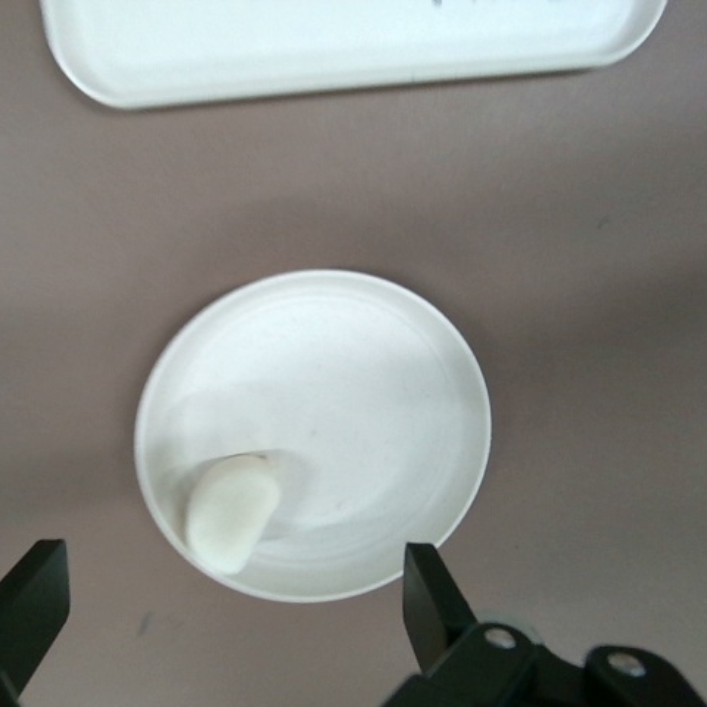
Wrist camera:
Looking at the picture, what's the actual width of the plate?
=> 20.1 cm
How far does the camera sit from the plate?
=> 33.1 cm
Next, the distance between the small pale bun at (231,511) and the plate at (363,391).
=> 10.1 cm
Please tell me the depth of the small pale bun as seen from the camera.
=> 30.5 cm
